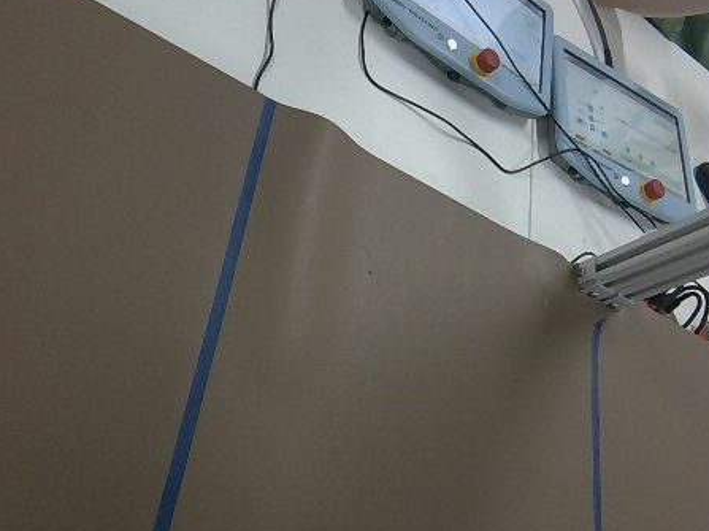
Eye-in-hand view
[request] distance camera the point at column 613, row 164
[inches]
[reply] It's 41 inches away.
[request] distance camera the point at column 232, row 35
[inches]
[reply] It's 30 inches away.
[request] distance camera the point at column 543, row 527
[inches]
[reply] It's 24 inches away.
